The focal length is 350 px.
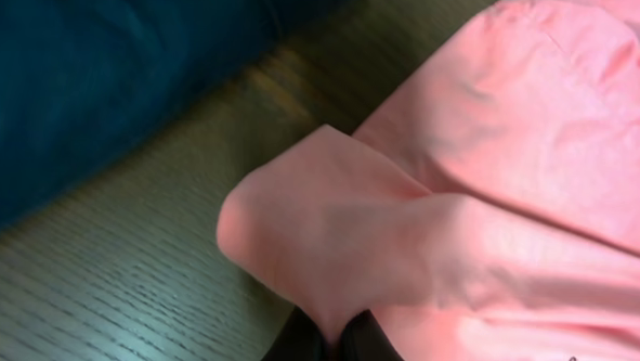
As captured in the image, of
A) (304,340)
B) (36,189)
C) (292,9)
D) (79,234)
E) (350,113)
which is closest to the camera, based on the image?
(304,340)

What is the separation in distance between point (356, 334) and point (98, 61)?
10.5 centimetres

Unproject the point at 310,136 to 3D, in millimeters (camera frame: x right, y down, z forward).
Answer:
(-5, -24, 188)

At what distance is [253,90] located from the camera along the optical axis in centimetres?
18.7

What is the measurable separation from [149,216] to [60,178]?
5.6 cm

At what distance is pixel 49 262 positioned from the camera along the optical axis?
160 mm

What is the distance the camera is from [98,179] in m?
0.17

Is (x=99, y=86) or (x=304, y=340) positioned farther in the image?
(x=99, y=86)

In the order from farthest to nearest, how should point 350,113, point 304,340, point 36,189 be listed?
point 350,113 → point 36,189 → point 304,340

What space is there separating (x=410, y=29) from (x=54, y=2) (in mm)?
177

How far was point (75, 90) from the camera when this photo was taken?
0.10 meters

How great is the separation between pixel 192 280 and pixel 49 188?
0.08 metres

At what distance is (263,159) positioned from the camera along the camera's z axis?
185mm

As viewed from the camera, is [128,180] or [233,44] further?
[128,180]

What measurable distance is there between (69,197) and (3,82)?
0.271ft

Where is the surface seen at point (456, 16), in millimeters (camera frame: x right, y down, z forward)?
(87, -104, 219)

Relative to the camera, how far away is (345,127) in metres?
0.20

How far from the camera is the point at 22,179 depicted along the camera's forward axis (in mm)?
109

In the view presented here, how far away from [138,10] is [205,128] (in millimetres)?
79

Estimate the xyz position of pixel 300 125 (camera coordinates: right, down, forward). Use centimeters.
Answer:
(-1.0, -3.0, 19.0)

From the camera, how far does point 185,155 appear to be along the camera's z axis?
0.579ft

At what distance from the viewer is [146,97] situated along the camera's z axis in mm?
118

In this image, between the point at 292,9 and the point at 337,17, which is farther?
the point at 337,17
